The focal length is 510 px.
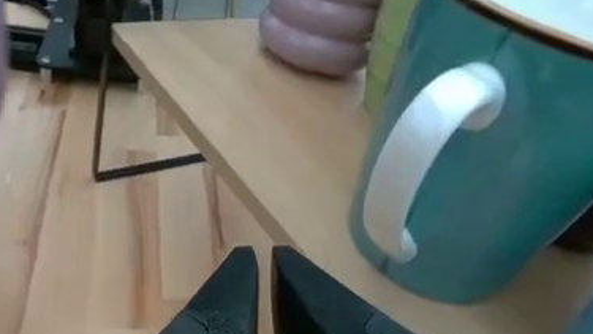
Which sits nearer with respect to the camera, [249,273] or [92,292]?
[249,273]

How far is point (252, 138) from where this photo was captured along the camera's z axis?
0.288 m

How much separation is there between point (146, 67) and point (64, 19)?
0.353 m

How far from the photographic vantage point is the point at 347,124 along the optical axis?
1.082 ft

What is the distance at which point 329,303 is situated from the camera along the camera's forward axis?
7.9 centimetres

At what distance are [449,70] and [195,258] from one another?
27.8 cm

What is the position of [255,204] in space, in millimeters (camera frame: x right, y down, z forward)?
(-21, 19, 251)

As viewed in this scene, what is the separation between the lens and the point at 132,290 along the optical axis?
14.05 inches

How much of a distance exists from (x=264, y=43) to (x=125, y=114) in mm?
216

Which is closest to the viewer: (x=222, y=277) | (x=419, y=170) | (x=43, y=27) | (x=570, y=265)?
(x=222, y=277)

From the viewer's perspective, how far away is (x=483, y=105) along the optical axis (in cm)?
16.4

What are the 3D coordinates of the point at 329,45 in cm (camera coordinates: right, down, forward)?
(2.1, -8.3, 36.0)

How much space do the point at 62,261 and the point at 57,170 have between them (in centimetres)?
10.7

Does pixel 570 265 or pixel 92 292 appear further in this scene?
pixel 92 292

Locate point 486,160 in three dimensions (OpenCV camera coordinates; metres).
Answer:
(0.062, -0.002, 0.183)

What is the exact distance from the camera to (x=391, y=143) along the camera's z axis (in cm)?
16.2

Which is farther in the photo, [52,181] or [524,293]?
[52,181]

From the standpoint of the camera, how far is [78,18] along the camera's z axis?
53.6 cm

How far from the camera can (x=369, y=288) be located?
0.736 ft

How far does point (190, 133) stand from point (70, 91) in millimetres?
316

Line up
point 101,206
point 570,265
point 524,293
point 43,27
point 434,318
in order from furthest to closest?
point 43,27
point 101,206
point 570,265
point 524,293
point 434,318

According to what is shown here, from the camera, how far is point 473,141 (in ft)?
0.589

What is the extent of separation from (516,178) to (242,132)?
5.95 inches
